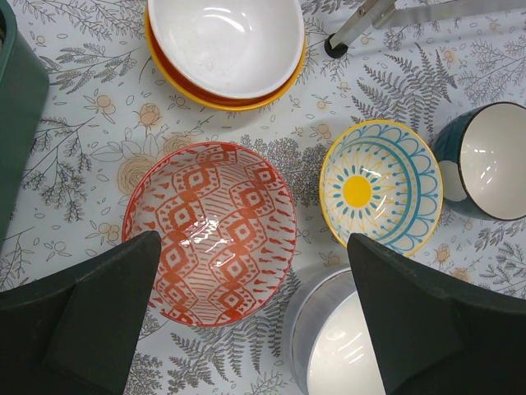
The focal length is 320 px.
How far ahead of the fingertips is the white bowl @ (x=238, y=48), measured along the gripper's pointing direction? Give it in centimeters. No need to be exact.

Along where the gripper points, the separation between its tips and the white bowl @ (x=238, y=48) is 20 cm.

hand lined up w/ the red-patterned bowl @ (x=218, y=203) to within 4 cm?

No.

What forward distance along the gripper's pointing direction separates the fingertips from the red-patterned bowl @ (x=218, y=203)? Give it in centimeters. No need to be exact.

In the gripper's forward direction, the gap from the tips to the red-patterned bowl @ (x=218, y=203) measures 8 cm.

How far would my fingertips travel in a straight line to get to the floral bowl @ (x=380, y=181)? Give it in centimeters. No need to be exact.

The distance from the fingertips to the floral bowl @ (x=380, y=181) is 22 cm.

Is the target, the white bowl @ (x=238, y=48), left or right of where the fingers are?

Measured against the claw, the white bowl @ (x=238, y=48) lies left.

